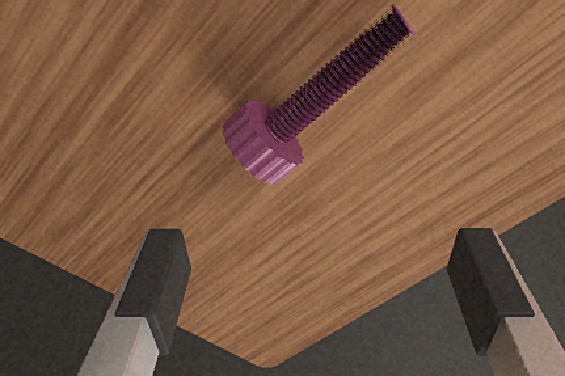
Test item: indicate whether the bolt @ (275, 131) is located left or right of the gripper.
Left.

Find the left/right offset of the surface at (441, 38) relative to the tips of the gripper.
Right: 7.3 cm.

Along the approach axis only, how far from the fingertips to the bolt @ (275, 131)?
About 11.4 cm.

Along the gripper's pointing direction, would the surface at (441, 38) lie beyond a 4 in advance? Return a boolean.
True

